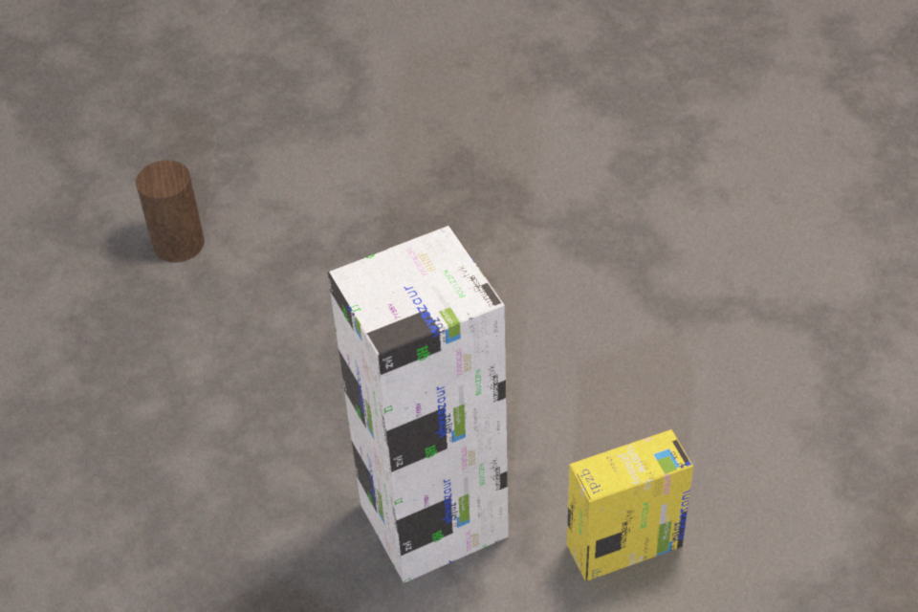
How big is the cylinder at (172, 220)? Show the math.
Real size ~ 7.6 cm
Endpoints: (158, 162), (183, 261)
Size in pixels = sqrt((183 - 158)**2 + (261 - 162)**2) = 102 px
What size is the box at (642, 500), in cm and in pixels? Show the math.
Real size ~ 8.2 cm
Endpoints: (567, 526), (691, 484)
Size in pixels = sqrt((691 - 567)**2 + (526 - 484)**2) = 131 px
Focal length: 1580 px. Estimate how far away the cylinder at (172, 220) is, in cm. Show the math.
Distance = focal length * real size / size in pixels = 1580 * 7.6 / 102 = 117.7 cm
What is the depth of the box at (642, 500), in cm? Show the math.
Distance = focal length * real size / size in pixels = 1580 * 8.2 / 131 = 98.9 cm
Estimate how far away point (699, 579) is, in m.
0.974
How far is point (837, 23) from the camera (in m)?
1.318
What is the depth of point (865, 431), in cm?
104.4
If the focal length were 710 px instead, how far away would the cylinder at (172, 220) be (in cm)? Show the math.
Distance = focal length * real size / size in pixels = 710 * 7.6 / 102 = 52.9 cm
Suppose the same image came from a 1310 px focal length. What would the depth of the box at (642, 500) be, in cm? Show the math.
Distance = focal length * real size / size in pixels = 1310 * 8.2 / 131 = 82.0 cm
